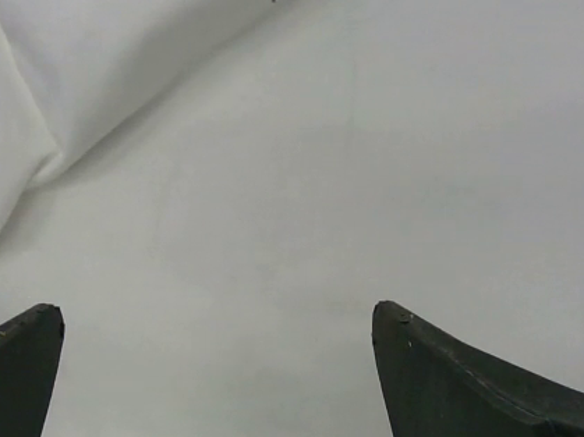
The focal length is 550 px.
Question: Distance of the spot at pixel <106, 277> relative to the spot at pixel <159, 157> in inches?
Answer: 3.5 inches

Question: Distance of the spot at pixel <213, 188> relative to the spot at pixel <449, 277> in inches?
Answer: 5.8 inches

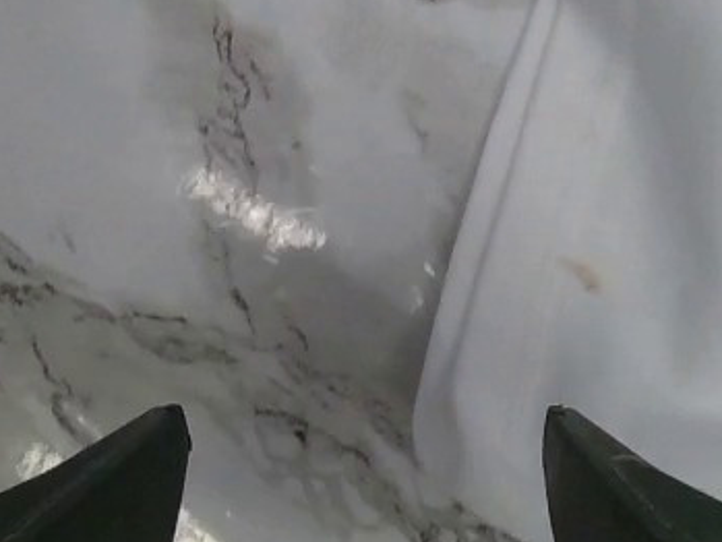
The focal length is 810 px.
Question: Distance of the spot at pixel <65, 158> relative to the spot at pixel <470, 441> in inches?
Answer: 4.7 inches

Question: Distance of the spot at pixel <648, 191> relative to the spot at pixel <478, 15> in inches?
Answer: 2.3 inches

